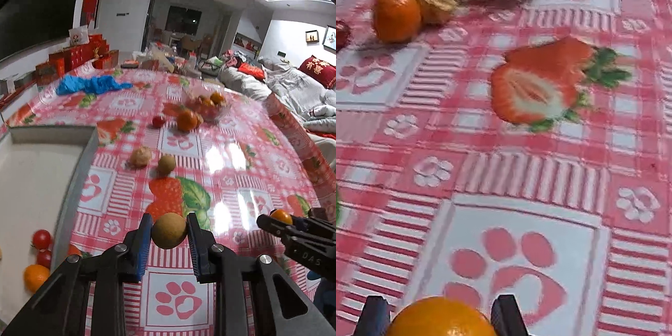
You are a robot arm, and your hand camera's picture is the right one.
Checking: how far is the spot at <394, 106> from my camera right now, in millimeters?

Roughly 223mm from the viewpoint.

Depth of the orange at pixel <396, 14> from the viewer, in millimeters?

The camera is 246mm from the orange at pixel <396, 14>.

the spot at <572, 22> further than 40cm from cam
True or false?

False

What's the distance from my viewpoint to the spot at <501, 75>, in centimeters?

Its depth is about 22.9cm.

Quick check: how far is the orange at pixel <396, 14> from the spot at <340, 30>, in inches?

Roughly 2.2in.

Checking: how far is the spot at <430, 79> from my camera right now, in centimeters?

It's 23.5cm away.

